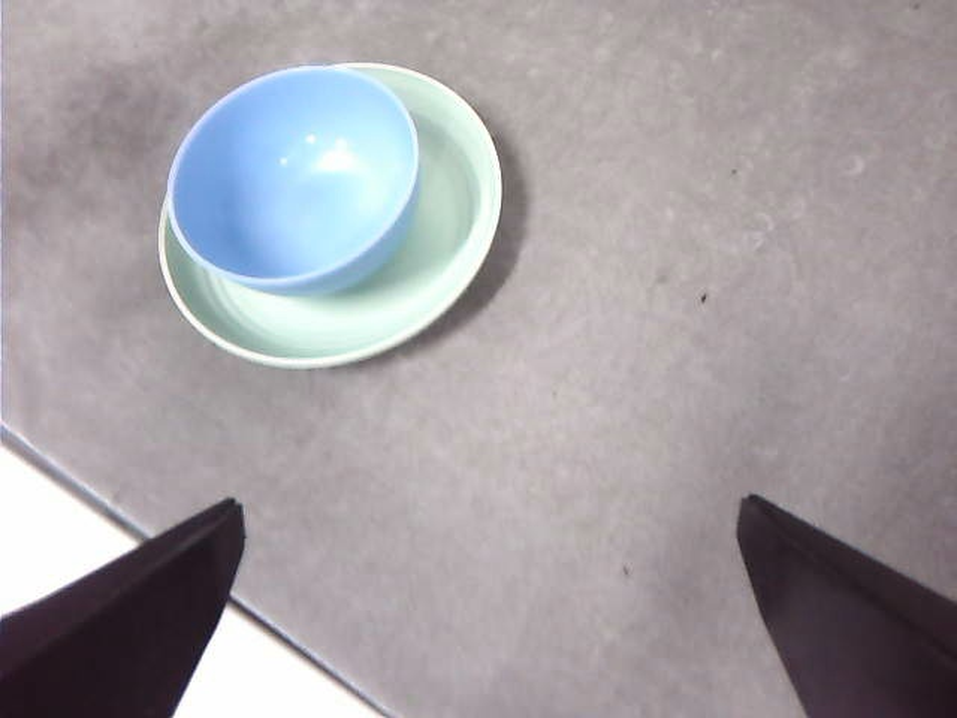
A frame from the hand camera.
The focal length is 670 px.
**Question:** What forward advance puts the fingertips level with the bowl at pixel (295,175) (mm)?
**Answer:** 310 mm

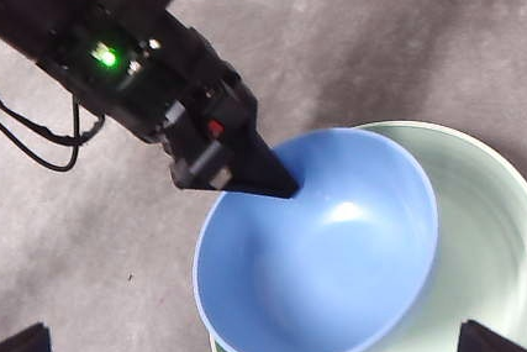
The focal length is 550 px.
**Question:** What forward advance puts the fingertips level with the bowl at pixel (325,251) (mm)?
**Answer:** 201 mm

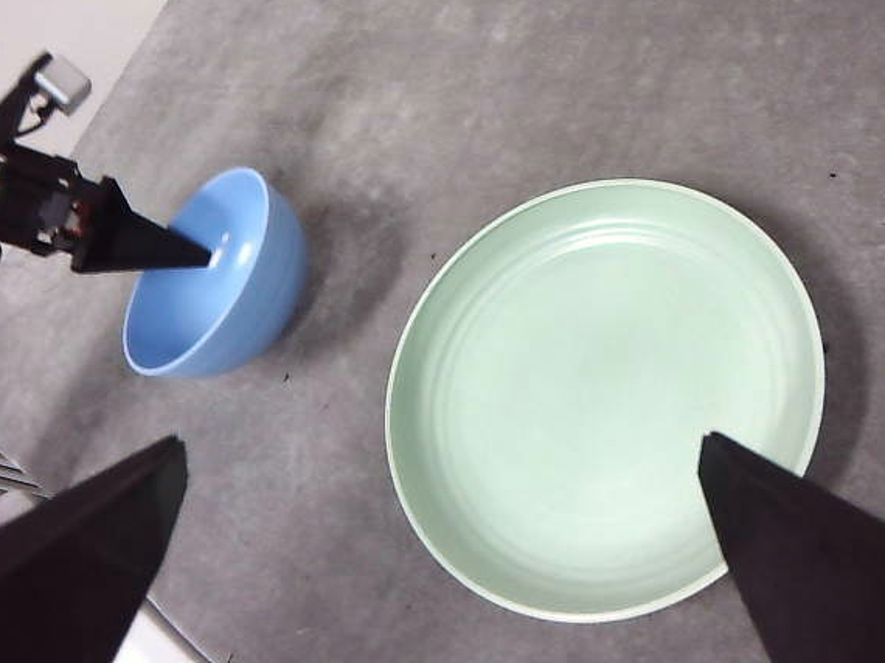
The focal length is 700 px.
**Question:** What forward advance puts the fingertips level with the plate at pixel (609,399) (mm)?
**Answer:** 175 mm

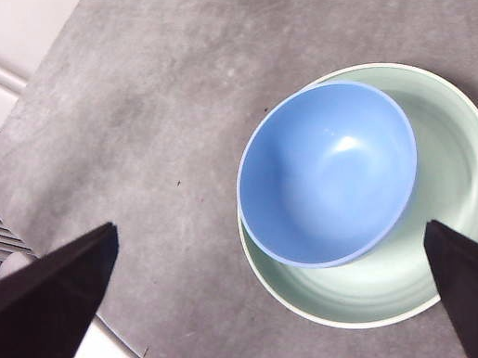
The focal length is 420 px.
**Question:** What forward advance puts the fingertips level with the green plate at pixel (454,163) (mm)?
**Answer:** 167 mm

